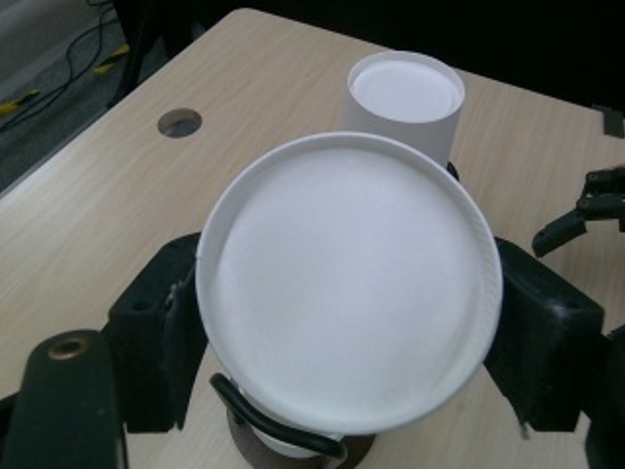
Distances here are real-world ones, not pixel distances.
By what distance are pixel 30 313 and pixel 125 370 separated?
1.078ft

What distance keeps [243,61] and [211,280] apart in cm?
51.0

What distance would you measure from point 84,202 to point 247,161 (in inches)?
6.36

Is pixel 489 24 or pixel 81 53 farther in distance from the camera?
pixel 81 53

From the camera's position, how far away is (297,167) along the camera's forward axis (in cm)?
8.6

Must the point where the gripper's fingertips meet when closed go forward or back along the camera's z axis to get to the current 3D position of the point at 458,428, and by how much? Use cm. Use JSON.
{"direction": "forward", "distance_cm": 18.4}

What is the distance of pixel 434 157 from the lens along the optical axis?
0.20m

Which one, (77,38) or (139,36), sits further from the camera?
(77,38)

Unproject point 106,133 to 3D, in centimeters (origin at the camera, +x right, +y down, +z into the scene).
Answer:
(-22.4, -10.9, 45.0)

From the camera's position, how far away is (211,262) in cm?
8.2

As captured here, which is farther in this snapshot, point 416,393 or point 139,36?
point 139,36

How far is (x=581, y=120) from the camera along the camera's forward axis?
48.7 cm

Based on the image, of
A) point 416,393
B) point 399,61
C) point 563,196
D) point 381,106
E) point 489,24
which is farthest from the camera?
point 489,24

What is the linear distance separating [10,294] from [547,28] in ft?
2.29

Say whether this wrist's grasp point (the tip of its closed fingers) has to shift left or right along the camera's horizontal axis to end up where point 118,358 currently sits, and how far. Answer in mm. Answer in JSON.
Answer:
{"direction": "left", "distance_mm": 38}

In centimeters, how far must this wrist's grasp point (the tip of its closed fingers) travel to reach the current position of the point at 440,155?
10.9

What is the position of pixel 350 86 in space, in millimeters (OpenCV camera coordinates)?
(17, -67, 194)

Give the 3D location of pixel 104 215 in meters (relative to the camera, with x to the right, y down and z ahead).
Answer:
(-0.195, -0.017, 0.388)

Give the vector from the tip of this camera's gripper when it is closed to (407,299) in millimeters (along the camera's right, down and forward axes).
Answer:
(13, 5, -32)

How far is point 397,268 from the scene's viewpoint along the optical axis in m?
0.08

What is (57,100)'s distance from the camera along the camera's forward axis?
1.46 metres

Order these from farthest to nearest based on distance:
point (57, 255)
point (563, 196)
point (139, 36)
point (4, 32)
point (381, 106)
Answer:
point (4, 32) → point (139, 36) → point (563, 196) → point (57, 255) → point (381, 106)

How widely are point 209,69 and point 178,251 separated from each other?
0.49 metres

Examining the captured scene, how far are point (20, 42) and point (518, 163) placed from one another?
1.89 meters

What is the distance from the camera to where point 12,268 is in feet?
1.16

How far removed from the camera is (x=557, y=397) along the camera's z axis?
7.4cm

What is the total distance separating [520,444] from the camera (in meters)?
0.29
